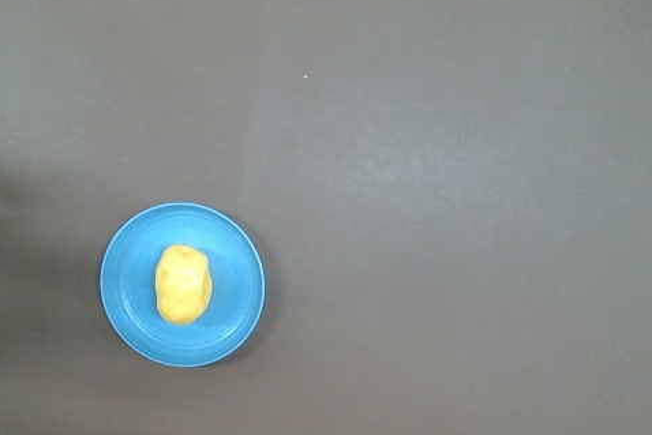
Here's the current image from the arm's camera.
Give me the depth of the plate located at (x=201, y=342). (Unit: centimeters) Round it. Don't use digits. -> Sixty-six centimetres.
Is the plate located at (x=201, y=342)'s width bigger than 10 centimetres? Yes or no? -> Yes.
